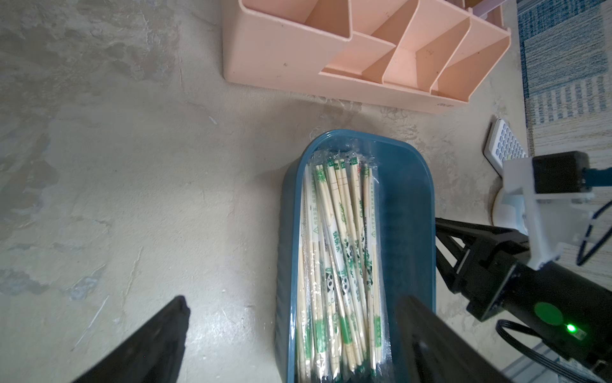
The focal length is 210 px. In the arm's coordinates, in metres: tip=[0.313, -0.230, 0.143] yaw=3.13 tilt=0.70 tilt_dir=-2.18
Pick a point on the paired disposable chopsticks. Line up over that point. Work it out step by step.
Paired disposable chopsticks: at (341, 251)
Where the gripper would land: (242, 254)
Error right in the image ≈ 0.100 m
Error up in the image ≈ -0.003 m
Image right, in the arm's axes = (cos(yaw), sin(yaw)) = (cos(3.13), sin(3.13)) = (-1.000, 0.012)
Image up, in the arm's axes = (-sin(yaw), cos(yaw)) = (-0.012, -1.000)
Move = error right × image right + error up × image up = 0.100 × (-1.000, 0.012) + (-0.003) × (-0.012, -1.000) = (-0.100, 0.004) m
Goal = tip + move = (0.313, -0.230) + (-0.100, 0.004) = (0.213, -0.226) m
Distance to move = √((-0.100)² + 0.004²) = 0.100 m
Lined up to begin with (within 0.02 m)? 0.100 ≥ 0.02, so no
